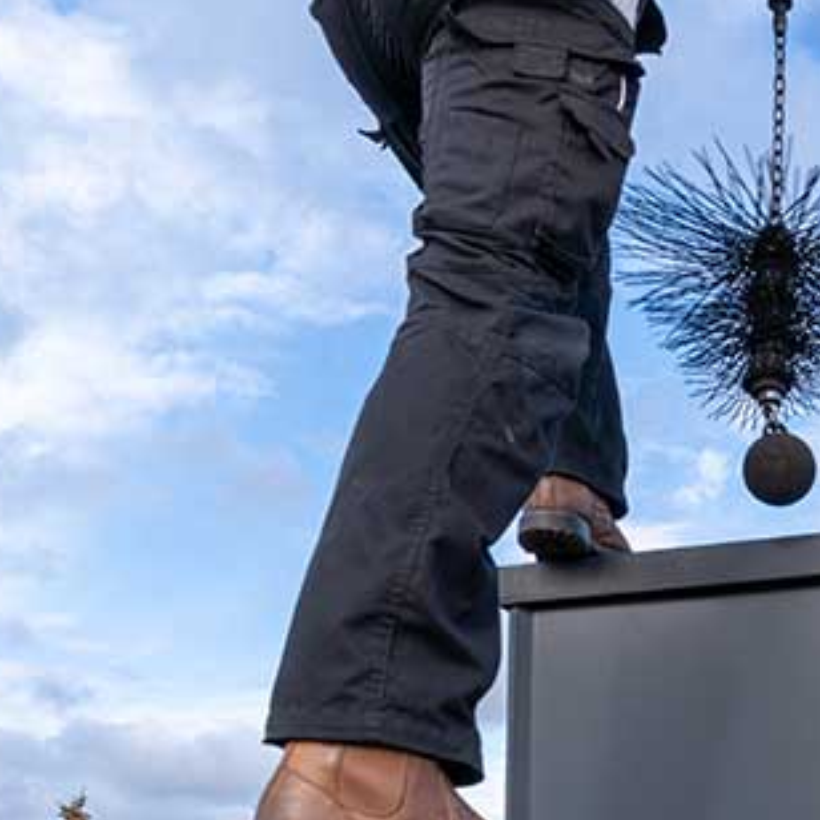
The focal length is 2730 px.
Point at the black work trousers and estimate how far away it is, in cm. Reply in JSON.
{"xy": [459, 331], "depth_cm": 226.4}
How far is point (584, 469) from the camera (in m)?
2.868
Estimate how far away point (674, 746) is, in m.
2.815
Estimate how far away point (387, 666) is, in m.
2.163
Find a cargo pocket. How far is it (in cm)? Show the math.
Location: (589, 158)
Endpoints: (568, 267), (605, 62)
Size in the image = √((605 - 568)² + (267 - 62)²) = 208 px
True size ≈ 18.0 cm
Depth = focal length · true size / size in the image = 2730 · 18.0 / 208 = 236.2 cm
